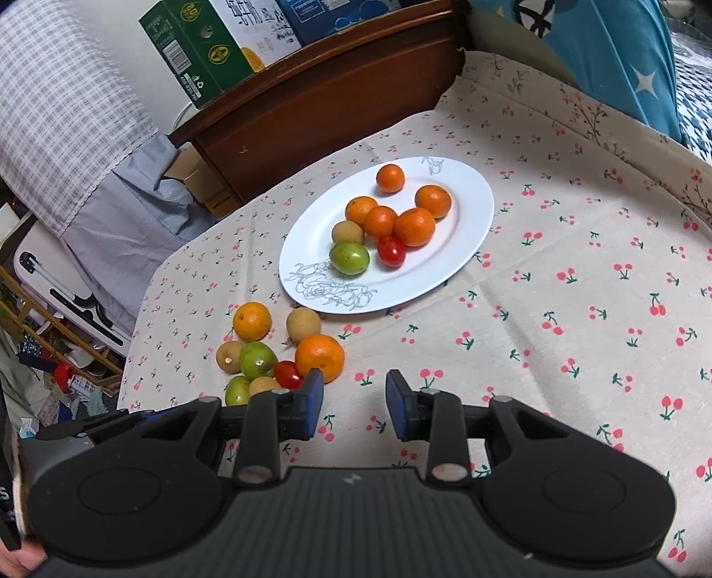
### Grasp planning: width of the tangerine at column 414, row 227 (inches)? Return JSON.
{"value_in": 1.2}

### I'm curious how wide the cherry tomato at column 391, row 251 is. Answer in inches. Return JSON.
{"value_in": 0.9}

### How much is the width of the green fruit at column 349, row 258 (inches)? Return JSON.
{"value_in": 1.3}

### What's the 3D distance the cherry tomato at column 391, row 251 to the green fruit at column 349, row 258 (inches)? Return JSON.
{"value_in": 1.3}

